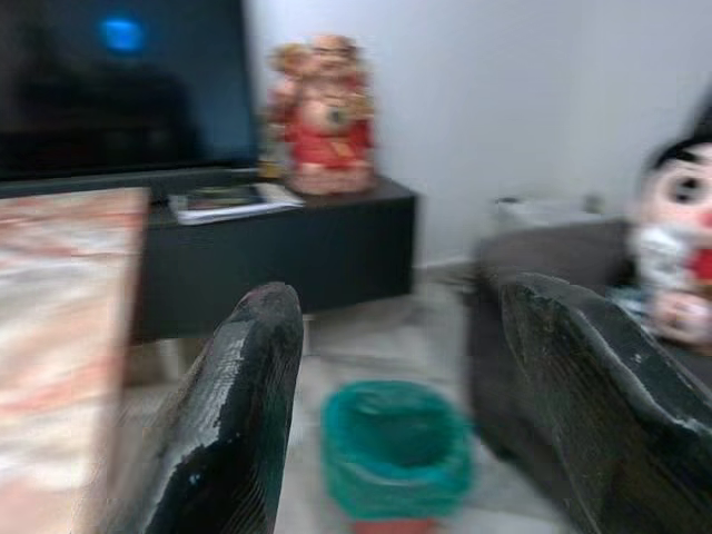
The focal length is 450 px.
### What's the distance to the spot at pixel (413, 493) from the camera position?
Depth: 32.6 inches.

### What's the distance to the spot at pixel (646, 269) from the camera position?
Depth: 34.6 inches.

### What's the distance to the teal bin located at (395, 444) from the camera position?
Depth: 38.5 inches.

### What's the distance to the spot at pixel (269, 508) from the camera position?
Depth: 2.7 inches.

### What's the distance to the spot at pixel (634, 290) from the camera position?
Depth: 34.8 inches.

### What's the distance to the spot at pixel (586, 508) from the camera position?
Depth: 2.9 inches.

